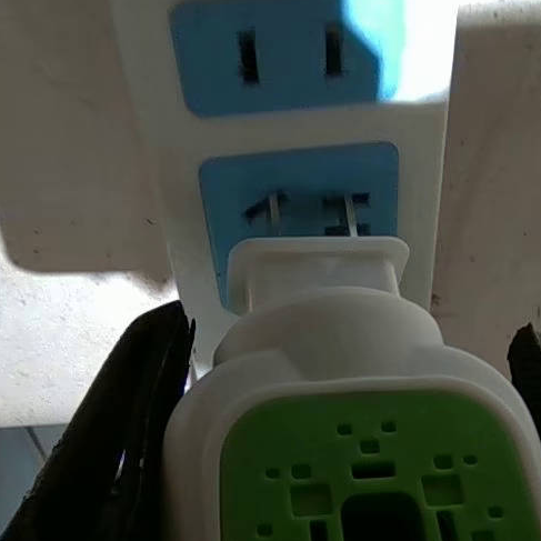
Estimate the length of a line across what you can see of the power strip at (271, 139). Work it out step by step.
Actual size ~ 5.0 cm
Edge pixels: (155, 168), (448, 97)
Apparent size = sqrt((448 - 155)**2 + (168 - 97)**2) = 301 px
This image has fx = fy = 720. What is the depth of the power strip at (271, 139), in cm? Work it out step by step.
Distance = focal length * actual size / apparent size = 720 * 5.0 / 301 = 12.0 cm
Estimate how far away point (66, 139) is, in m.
0.140
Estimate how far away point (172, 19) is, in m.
0.106
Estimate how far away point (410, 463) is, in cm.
8.0
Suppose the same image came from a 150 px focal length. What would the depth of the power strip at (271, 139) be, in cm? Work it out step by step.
Distance = focal length * actual size / apparent size = 150 * 5.0 / 301 = 2.5 cm
